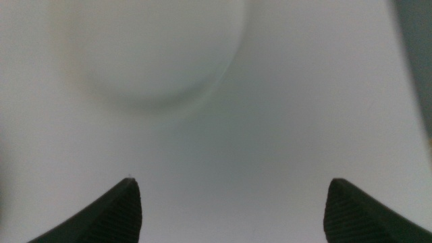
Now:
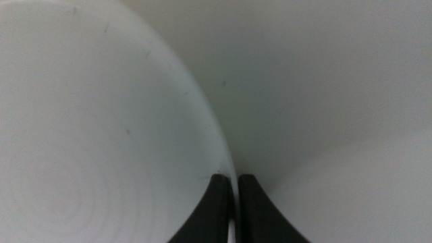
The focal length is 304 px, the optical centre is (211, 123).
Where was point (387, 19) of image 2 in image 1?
out of view
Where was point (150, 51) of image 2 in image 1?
out of view
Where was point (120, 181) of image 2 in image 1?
[170, 20]
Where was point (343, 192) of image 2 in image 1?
[268, 13]
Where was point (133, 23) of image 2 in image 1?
out of view
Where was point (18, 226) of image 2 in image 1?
[111, 52]
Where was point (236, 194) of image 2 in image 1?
on the gripper
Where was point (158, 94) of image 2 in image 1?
out of view
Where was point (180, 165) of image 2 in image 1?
[199, 9]
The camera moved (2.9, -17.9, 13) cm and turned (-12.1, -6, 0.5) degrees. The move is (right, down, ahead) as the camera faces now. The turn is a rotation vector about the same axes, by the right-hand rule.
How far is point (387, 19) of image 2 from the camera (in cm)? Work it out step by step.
Same point in image 1: out of view, so can't triangulate
Depth by eye ≈ 9.8 cm
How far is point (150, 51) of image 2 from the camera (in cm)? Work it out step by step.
Same point in image 1: out of view, so can't triangulate
Depth by eye ≈ 11.7 cm
